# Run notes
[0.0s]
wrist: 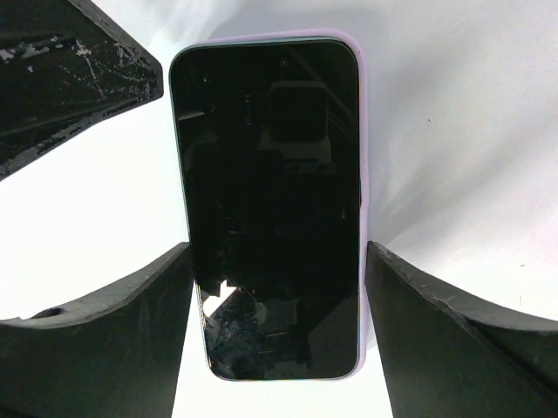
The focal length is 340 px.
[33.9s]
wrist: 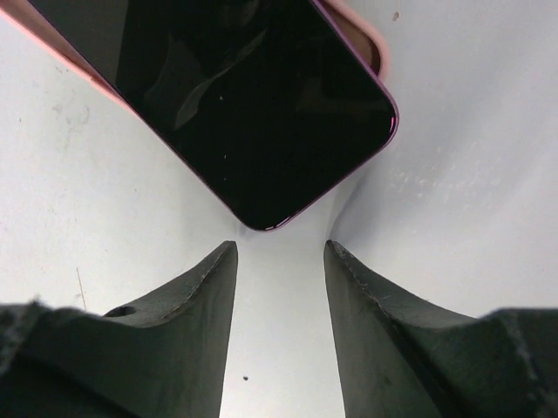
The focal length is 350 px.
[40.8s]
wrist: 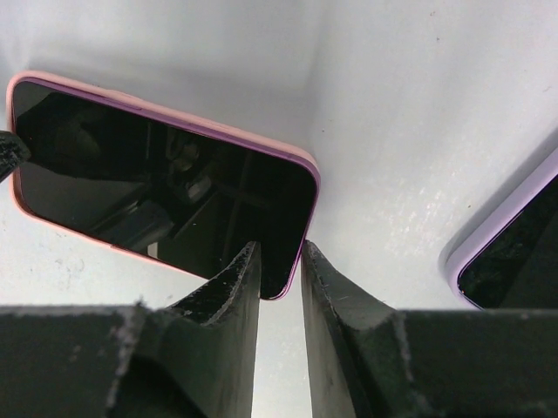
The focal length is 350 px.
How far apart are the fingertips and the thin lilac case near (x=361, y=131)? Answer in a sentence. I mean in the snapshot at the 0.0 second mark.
The Euclidean distance from the gripper fingertips to the thin lilac case near (x=361, y=131) is 5.9 centimetres.

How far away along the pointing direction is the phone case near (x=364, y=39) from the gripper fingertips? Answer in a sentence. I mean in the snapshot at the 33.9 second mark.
Measured along the approach axis, the fingertips are short of the phone case near (x=364, y=39) by 4.3 centimetres.

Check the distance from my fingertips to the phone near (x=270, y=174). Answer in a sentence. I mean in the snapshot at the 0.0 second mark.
Measured at the fingertips, my distance to the phone near (x=270, y=174) is 3.1 centimetres.

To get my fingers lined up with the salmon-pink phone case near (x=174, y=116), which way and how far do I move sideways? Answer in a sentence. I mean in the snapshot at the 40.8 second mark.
Lining my fingers up with the salmon-pink phone case near (x=174, y=116) takes a sideways move of 4.7 centimetres left.

